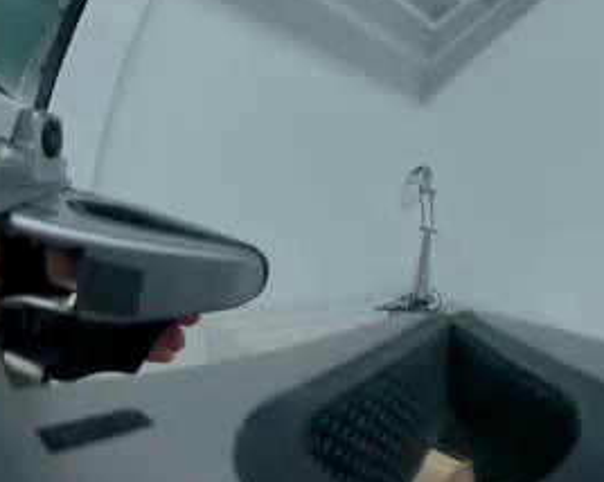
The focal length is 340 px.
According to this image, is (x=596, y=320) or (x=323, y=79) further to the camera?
(x=323, y=79)

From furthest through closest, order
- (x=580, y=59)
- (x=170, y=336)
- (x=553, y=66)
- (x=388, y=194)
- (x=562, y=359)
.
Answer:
(x=388, y=194), (x=553, y=66), (x=580, y=59), (x=170, y=336), (x=562, y=359)

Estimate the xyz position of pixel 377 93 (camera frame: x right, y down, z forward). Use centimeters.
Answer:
(22.4, -47.8, 102.8)

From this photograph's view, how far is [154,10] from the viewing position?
0.68 meters

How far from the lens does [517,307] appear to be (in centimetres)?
84.6

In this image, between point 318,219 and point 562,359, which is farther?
point 318,219

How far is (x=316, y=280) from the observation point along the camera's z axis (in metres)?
1.02

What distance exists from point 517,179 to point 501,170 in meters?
0.06

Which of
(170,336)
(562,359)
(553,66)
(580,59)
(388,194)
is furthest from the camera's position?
(388,194)

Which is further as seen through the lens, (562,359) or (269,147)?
(269,147)

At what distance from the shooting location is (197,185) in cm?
81.8

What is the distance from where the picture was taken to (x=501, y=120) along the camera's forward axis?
2.844ft

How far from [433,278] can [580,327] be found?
48.9cm

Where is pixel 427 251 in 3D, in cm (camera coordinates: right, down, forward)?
(32.4, 3.7, 88.0)

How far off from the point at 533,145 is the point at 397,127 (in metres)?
0.47

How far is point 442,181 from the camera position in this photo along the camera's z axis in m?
1.06

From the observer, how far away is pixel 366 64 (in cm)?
98.8

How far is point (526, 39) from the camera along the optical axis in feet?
2.54

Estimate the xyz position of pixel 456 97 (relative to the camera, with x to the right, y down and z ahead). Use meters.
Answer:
(0.510, -0.486, 1.009)

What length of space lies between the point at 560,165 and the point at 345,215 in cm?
65.1

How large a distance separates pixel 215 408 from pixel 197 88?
83.0 centimetres

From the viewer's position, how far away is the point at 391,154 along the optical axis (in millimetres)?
1097

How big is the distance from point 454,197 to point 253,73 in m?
0.71
